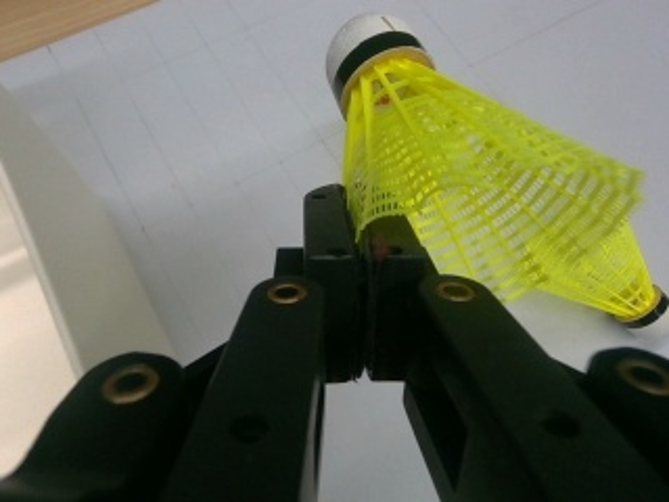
- how far away is the spot at 383,304 from the camera in this shot
Options: 0.898 metres | 0.089 metres | 0.415 metres | 0.192 metres
- 0.089 metres
- From the spot at 383,304, how far is the spot at 644,279?
Options: 0.432 metres | 0.104 metres | 0.212 metres | 0.882 metres
- 0.212 metres
- Find which of the spot at 644,279 and the spot at 548,44 lies farther from the camera.
Options: the spot at 644,279 | the spot at 548,44
- the spot at 548,44
- In this picture, how far from the camera is the spot at 611,335?
Options: 1.874 metres | 0.501 metres | 0.969 metres | 0.259 metres
- 0.259 metres
- Are the camera and the spot at 590,134 separated by more than 0.6 metres?
Options: Yes | No
- No
- Depth estimate for the spot at 239,176, please.
Options: 0.068 metres | 0.172 metres | 0.274 metres | 0.108 metres
- 0.274 metres
